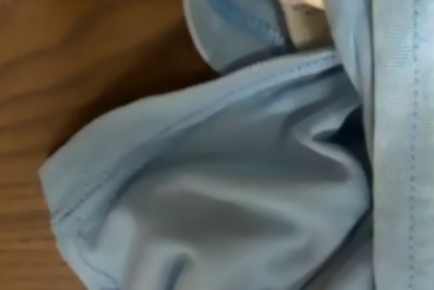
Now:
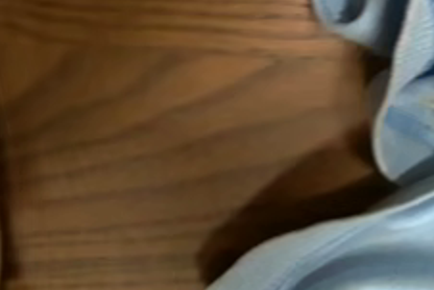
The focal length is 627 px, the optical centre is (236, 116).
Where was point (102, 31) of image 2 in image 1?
out of view
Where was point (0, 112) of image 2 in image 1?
out of view
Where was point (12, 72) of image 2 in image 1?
out of view
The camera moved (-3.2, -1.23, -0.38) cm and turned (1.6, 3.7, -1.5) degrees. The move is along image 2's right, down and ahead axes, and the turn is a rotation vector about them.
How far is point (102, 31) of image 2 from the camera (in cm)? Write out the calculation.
Same point in image 1: out of view, so can't triangulate
Depth by eye ~ 19.3 cm
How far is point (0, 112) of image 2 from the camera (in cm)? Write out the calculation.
Same point in image 1: out of view, so can't triangulate
Depth by eye ~ 20.2 cm
